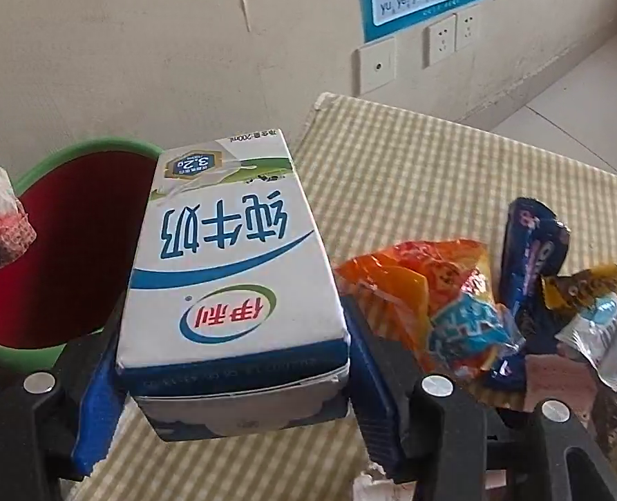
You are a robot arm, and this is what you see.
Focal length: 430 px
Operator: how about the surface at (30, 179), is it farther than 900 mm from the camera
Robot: No
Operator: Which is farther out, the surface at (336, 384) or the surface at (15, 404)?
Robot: The surface at (336, 384).
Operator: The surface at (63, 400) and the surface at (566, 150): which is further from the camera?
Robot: Farther: the surface at (566, 150)
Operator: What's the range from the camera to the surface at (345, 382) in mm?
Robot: The surface at (345, 382) sits about 93 mm away.
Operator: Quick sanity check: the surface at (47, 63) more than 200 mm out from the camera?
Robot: Yes
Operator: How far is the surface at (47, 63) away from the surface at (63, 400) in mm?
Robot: Estimated: 442 mm.
